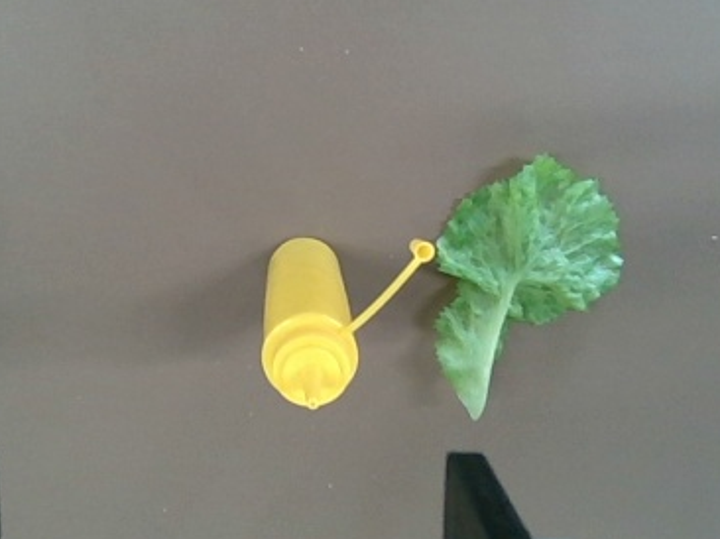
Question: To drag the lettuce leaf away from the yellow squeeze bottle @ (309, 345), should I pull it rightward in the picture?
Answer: yes

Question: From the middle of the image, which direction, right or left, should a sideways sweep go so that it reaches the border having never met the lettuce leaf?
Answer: left

